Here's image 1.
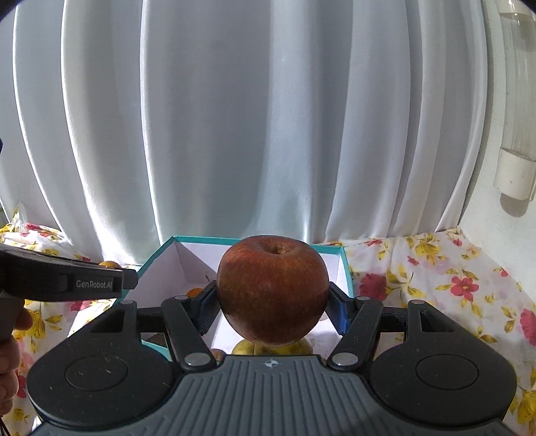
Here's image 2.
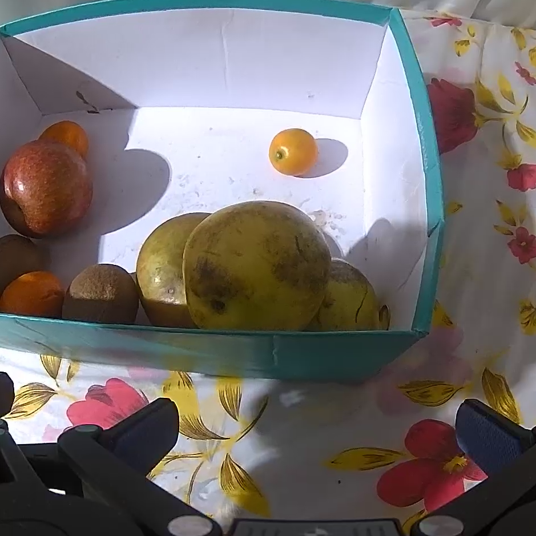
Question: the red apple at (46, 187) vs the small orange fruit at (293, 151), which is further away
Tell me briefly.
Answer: The small orange fruit is the farther one.

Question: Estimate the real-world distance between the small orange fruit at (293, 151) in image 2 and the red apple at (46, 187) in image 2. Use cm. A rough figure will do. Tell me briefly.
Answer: Approximately 16cm.

